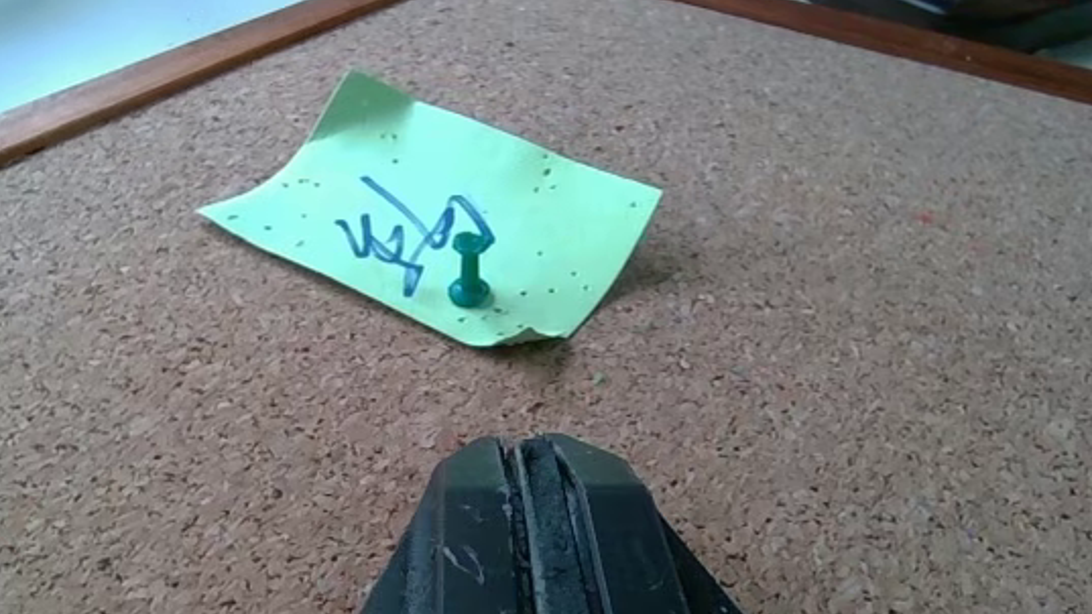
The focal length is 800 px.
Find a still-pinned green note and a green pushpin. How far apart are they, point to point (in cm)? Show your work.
Still-pinned green note: at (395, 173), depth ≈ 17.4 cm
Green pushpin: at (468, 291), depth ≈ 14.4 cm
Difference in the image plane ≈ 3.4 cm
Depth difference = 17.4 − 14.4 = 3.0 cm
Straight-line distance = √(difference in the image plane² + depth difference²) = √(3.4² + 3.0²) = 4.5 cm
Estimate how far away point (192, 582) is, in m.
0.104
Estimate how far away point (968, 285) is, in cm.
15.1
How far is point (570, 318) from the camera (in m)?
0.143
